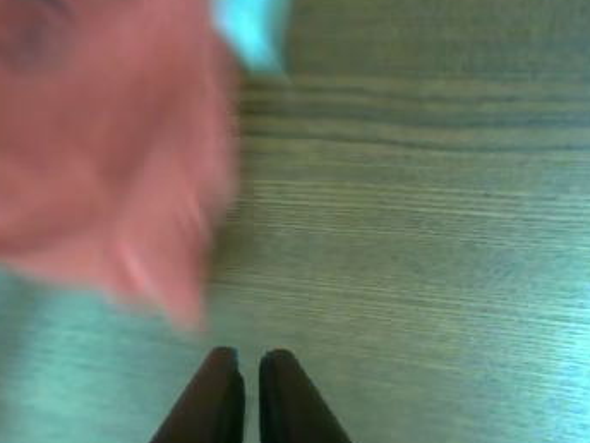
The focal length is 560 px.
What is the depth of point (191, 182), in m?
0.26
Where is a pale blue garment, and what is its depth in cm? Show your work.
Pixel: (251, 2)
Endpoints: (213, 10), (288, 10)
Size in pixels = 288 - 213 = 75 px
Physical size: about 3.2 cm
Distance = focal length * physical size / size in pixels = 560 * 3.2 / 75 = 23.9 cm
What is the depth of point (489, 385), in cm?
25.0
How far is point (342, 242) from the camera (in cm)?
25.2
